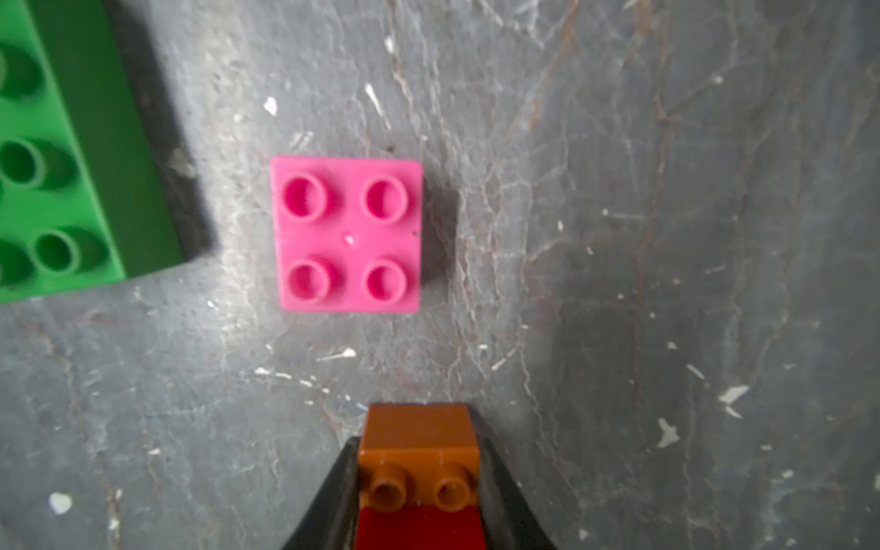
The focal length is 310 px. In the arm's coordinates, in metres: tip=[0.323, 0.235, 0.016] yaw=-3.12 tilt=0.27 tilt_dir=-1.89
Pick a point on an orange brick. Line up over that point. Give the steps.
Orange brick: at (420, 451)
Going straight down, the gripper lands at: (425, 451)
Error right in the image ≈ -0.003 m
Error up in the image ≈ 0.011 m
Image right, in the arm's axes = (cos(yaw), sin(yaw)) = (cos(-3.12), sin(-3.12)) = (-1.000, -0.022)
Image up, in the arm's axes = (-sin(yaw), cos(yaw)) = (0.022, -1.000)
Move = error right * image right + error up * image up = -0.003 * (-1.000, -0.022) + 0.011 * (0.022, -1.000) = (0.003, -0.011) m
Goal = tip + move = (0.323, 0.235) + (0.003, -0.011) = (0.326, 0.224) m
Length of the move = sqrt(0.003^2 + (-0.011)^2) = 0.011 m
Lined up before moving (within 0.02 m)? 0.011 < 0.02, so yes
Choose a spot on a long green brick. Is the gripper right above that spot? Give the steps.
Long green brick: at (87, 230)
Going straight down, the gripper lands at: (425, 451)
Error right in the image ≈ -0.074 m
Error up in the image ≈ 0.064 m
Image right, in the arm's axes = (cos(yaw), sin(yaw)) = (cos(-3.12), sin(-3.12)) = (-1.000, -0.022)
Image up, in the arm's axes = (-sin(yaw), cos(yaw)) = (0.022, -1.000)
Move = error right * image right + error up * image up = -0.074 * (-1.000, -0.022) + 0.064 * (0.022, -1.000) = (0.075, -0.062) m
Goal = tip + move = (0.323, 0.235) + (0.075, -0.062) = (0.398, 0.173) m
Length of the move = sqrt(0.075^2 + (-0.062)^2) = 0.097 m
Lined up (within 0.02 m)? 0.097 >= 0.02, so no
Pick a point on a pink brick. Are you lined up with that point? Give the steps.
Pink brick: at (346, 205)
Going straight down, the gripper lands at: (425, 451)
Error right in the image ≈ -0.019 m
Error up in the image ≈ 0.069 m
Image right, in the arm's axes = (cos(yaw), sin(yaw)) = (cos(-3.12), sin(-3.12)) = (-1.000, -0.022)
Image up, in the arm's axes = (-sin(yaw), cos(yaw)) = (0.022, -1.000)
Move = error right * image right + error up * image up = -0.019 * (-1.000, -0.022) + 0.069 * (0.022, -1.000) = (0.021, -0.069) m
Goal = tip + move = (0.323, 0.235) + (0.021, -0.069) = (0.344, 0.166) m
Length of the move = sqrt(0.021^2 + (-0.069)^2) = 0.072 m
Lined up (within 0.02 m)? 0.072 >= 0.02, so no
